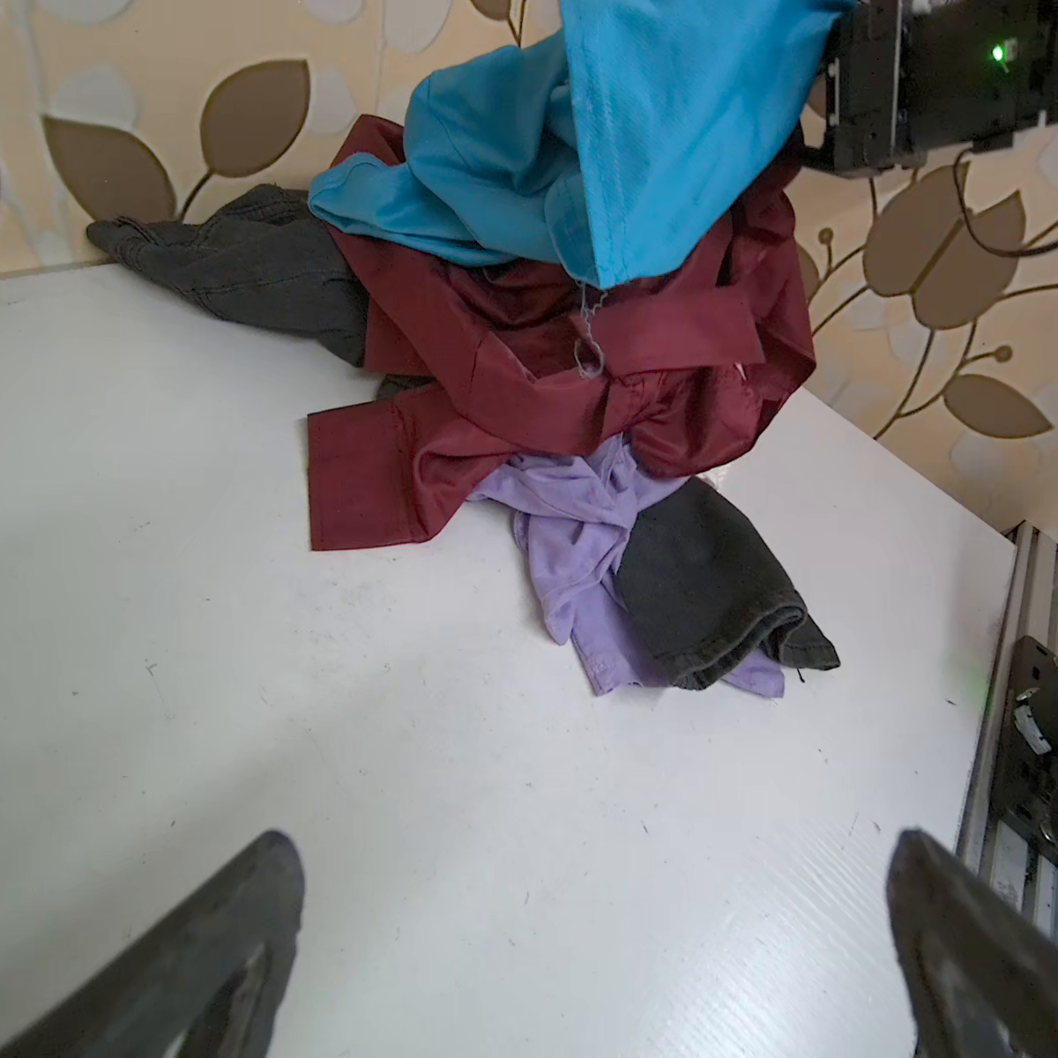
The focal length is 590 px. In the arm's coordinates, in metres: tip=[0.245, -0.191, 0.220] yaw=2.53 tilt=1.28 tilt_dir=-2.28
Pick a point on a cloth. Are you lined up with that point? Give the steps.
Cloth: at (696, 343)
Spot straight below the gripper: (430, 1056)
Error right in the picture ≈ 0.085 m
Error up in the picture ≈ 0.300 m
Picture right, in the arm's axes = (cos(yaw), sin(yaw)) = (cos(2.53), sin(2.53)) = (-0.819, 0.574)
Picture up, in the arm's axes = (-sin(yaw), cos(yaw)) = (-0.574, -0.819)
Move = error right · picture right + error up · picture up = 0.085 · (-0.819, 0.574) + 0.300 · (-0.574, -0.819) = (-0.242, -0.197) m
Goal = tip + move = (0.245, -0.191) + (-0.242, -0.197) = (0.003, -0.388) m
Length of the move = √((-0.242)² + (-0.197)²) = 0.312 m
Lined up (within 0.02 m)? 0.312 ≥ 0.02, so no
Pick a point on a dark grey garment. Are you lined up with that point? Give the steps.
Dark grey garment: at (708, 592)
Spot straight below the gripper: (430, 1056)
Error right in the picture ≈ 0.136 m
Error up in the picture ≈ 0.221 m
Picture right, in the arm's axes = (cos(yaw), sin(yaw)) = (cos(2.53), sin(2.53)) = (-0.819, 0.574)
Picture up, in the arm's axes = (-sin(yaw), cos(yaw)) = (-0.574, -0.819)
Move = error right · picture right + error up · picture up = 0.136 · (-0.819, 0.574) + 0.221 · (-0.574, -0.819) = (-0.238, -0.103) m
Goal = tip + move = (0.245, -0.191) + (-0.238, -0.103) = (0.007, -0.294) m
Length of the move = √((-0.238)² + (-0.103)²) = 0.259 m
Lined up (within 0.02 m)? 0.259 ≥ 0.02, so no
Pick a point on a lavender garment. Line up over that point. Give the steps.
Lavender garment: at (578, 501)
Spot straight below the gripper: (430, 1056)
Error right in the picture ≈ 0.040 m
Error up in the picture ≈ 0.254 m
Picture right, in the arm's axes = (cos(yaw), sin(yaw)) = (cos(2.53), sin(2.53)) = (-0.819, 0.574)
Picture up, in the arm's axes = (-sin(yaw), cos(yaw)) = (-0.574, -0.819)
Move = error right · picture right + error up · picture up = 0.040 · (-0.819, 0.574) + 0.254 · (-0.574, -0.819) = (-0.179, -0.185) m
Goal = tip + move = (0.245, -0.191) + (-0.179, -0.185) = (0.066, -0.376) m
Length of the move = √((-0.179)² + (-0.185)²) = 0.257 m
Lined up to begin with (within 0.02 m)? 0.257 ≥ 0.02, so no
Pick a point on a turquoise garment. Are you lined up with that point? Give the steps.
Turquoise garment: at (584, 148)
Spot straight below the gripper: (430, 1056)
Error right in the picture ≈ -0.012 m (measured in the arm's xy plane; from this camera angle, the point appears right of the landing spot)
Error up in the picture ≈ 0.254 m
Picture right, in the arm's axes = (cos(yaw), sin(yaw)) = (cos(2.53), sin(2.53)) = (-0.819, 0.574)
Picture up, in the arm's axes = (-sin(yaw), cos(yaw)) = (-0.574, -0.819)
Move = error right · picture right + error up · picture up = -0.012 · (-0.819, 0.574) + 0.254 · (-0.574, -0.819) = (-0.136, -0.215) m
Goal = tip + move = (0.245, -0.191) + (-0.136, -0.215) = (0.109, -0.406) m
Length of the move = √((-0.136)² + (-0.215)²) = 0.254 m
Lined up (within 0.02 m)? 0.254 ≥ 0.02, so no
